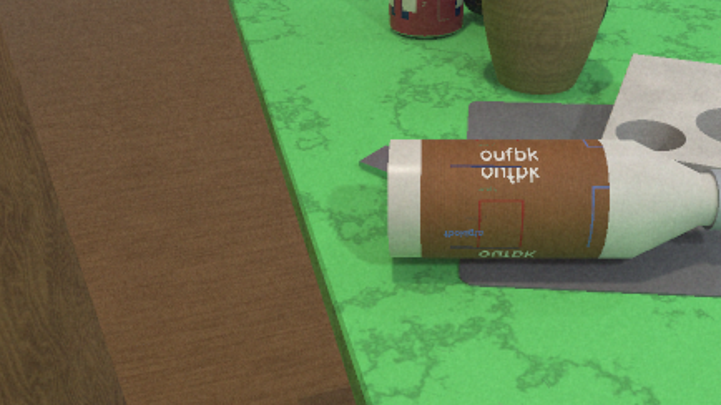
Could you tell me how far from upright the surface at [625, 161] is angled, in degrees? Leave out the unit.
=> 69
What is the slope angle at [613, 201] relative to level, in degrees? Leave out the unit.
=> 60
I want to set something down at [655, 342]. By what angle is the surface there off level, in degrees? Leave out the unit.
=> 0
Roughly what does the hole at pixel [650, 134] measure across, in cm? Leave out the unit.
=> 4
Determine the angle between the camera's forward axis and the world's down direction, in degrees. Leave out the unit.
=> 58
